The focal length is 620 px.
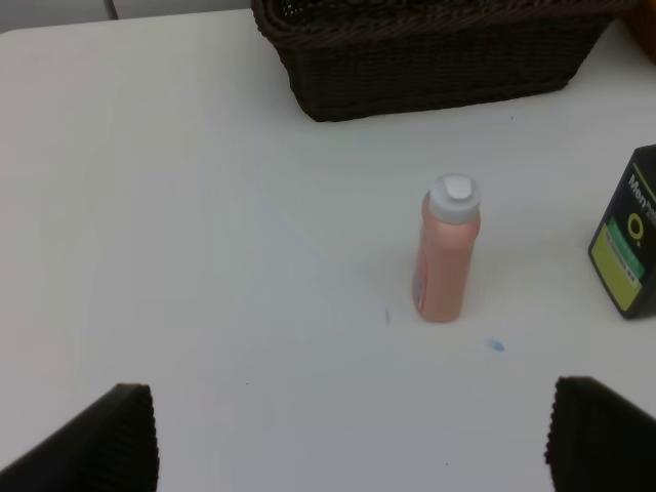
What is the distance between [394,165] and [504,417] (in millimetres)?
234

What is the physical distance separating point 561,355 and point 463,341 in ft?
0.202

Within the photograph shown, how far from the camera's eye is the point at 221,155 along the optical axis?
543mm

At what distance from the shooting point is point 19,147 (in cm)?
55.9

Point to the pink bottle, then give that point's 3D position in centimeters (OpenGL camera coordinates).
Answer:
(448,251), at (6.6, -0.1, -35.8)

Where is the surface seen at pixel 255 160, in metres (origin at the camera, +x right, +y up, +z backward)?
(-0.067, 0.077, -0.538)

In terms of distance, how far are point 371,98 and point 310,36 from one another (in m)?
0.094

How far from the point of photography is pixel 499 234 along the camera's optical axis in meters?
0.473

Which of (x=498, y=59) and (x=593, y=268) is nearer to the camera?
(x=593, y=268)

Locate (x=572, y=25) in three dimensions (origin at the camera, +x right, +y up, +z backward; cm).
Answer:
(19.2, 18.0, -50.4)

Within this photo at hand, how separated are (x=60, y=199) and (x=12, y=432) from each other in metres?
0.203

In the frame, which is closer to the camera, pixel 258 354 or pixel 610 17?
pixel 258 354

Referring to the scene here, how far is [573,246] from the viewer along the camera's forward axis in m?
0.462

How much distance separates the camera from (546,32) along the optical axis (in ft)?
1.668

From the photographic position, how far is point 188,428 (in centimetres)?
38.1

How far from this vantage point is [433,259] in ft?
1.215

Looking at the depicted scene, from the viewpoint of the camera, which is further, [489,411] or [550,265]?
[550,265]

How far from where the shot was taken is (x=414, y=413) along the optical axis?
14.98 inches
